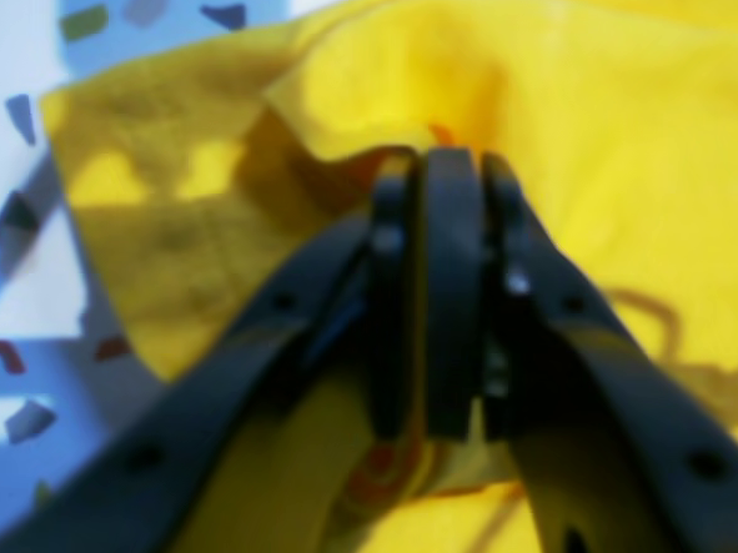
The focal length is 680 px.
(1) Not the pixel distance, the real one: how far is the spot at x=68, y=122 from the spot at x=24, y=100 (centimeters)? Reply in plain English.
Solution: ~1.1 cm
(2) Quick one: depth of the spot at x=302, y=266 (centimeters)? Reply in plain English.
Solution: The camera is 9.8 cm from the spot at x=302, y=266.
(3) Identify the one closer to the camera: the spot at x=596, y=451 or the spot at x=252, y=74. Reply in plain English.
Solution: Pretty sure it's the spot at x=596, y=451.
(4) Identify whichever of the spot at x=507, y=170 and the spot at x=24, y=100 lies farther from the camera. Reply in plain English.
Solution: It's the spot at x=24, y=100.
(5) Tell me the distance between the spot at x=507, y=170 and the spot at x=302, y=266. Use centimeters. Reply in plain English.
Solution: 3.6 cm or so.
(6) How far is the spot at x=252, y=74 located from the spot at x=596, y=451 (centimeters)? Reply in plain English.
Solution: Just about 9.0 cm.
